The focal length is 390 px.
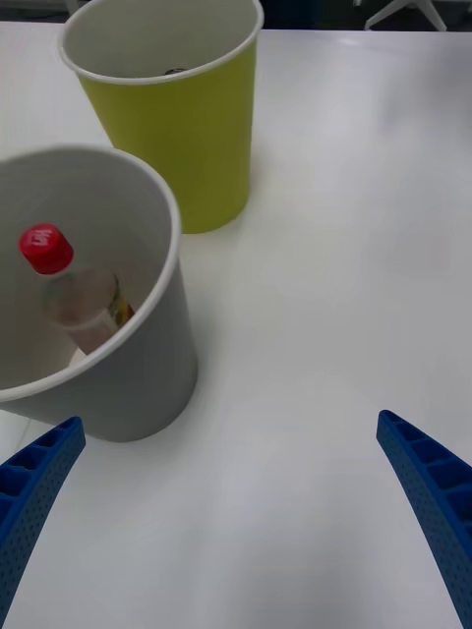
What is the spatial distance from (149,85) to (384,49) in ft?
1.98

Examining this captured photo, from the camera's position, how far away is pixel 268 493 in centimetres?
37.3

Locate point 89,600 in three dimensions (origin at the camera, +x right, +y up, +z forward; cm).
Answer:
(-13.0, -25.7, 34.5)

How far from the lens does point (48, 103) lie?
0.72 m

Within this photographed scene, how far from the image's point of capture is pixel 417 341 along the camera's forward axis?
432 mm

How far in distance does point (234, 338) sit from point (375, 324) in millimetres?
164

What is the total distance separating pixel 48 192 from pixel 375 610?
0.45 meters

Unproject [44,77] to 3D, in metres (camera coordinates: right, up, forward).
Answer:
(-0.380, 0.480, 0.766)

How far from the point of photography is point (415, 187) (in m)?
0.55

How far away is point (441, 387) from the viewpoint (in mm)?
406

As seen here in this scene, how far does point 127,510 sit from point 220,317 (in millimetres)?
229

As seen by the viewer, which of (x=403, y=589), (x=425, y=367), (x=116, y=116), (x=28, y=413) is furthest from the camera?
(x=425, y=367)

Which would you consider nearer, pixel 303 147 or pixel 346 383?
pixel 346 383

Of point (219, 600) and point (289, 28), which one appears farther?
point (289, 28)

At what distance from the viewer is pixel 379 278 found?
477 millimetres

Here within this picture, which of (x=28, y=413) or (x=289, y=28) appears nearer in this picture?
(x=28, y=413)

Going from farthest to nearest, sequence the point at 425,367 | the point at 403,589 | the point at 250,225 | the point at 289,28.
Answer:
the point at 289,28 > the point at 250,225 > the point at 425,367 > the point at 403,589

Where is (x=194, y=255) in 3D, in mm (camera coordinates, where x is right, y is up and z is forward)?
(-55, 83, 522)

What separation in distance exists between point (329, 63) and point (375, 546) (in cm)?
77.9

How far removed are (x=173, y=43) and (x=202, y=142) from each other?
0.543 ft

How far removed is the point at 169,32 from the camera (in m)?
0.46

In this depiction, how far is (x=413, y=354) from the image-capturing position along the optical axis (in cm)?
42.6

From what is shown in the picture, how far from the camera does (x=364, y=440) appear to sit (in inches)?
15.26
